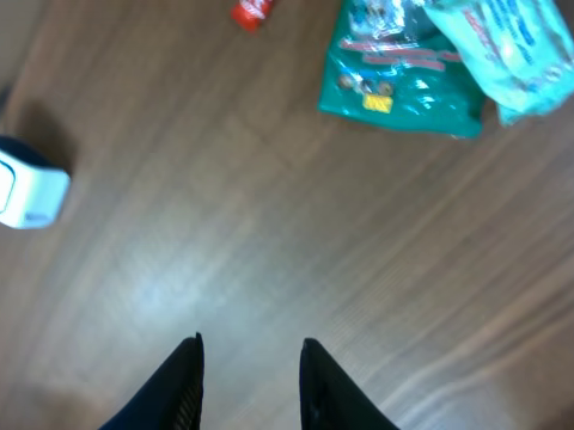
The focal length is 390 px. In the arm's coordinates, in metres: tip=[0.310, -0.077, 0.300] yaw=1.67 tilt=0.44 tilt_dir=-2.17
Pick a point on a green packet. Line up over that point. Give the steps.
Green packet: at (400, 85)
Going straight down, the gripper lands at: (360, 205)
Gap right in the image ≈ 0.030 m
Gap up in the image ≈ 0.109 m
Image right, in the arm's axes = (cos(yaw), sin(yaw)) = (cos(1.67), sin(1.67)) = (-0.099, 0.995)
Image up, in the arm's axes = (-sin(yaw), cos(yaw)) = (-0.995, -0.099)
Move = gap right · image right + gap up · image up = 0.030 · (-0.099, 0.995) + 0.109 · (-0.995, -0.099) = (-0.111, 0.019) m
New position = tip + move = (0.310, -0.077) + (-0.111, 0.019) = (0.199, -0.058) m
Distance to move = √((-0.111)² + 0.019²) = 0.113 m
Lined up before the move (within 0.02 m)? 0.113 ≥ 0.02, so no
